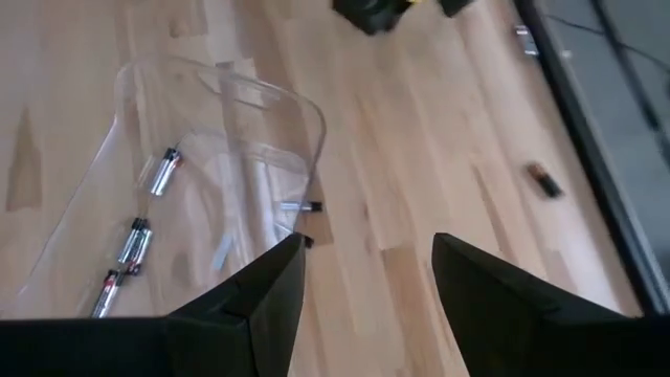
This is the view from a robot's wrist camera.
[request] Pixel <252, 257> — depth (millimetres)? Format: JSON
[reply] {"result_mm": 339}
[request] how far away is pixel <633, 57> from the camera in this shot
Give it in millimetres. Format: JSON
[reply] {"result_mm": 1636}
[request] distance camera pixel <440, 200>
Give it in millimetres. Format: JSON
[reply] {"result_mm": 381}
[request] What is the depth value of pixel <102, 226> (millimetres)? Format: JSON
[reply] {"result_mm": 327}
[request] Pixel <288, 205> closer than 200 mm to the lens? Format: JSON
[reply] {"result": false}
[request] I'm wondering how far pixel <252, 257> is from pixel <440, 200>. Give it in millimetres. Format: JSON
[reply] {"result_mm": 211}
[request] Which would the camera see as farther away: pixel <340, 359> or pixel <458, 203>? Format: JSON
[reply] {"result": "pixel <458, 203>"}
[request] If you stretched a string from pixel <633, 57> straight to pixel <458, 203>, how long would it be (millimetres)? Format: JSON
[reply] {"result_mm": 1911}
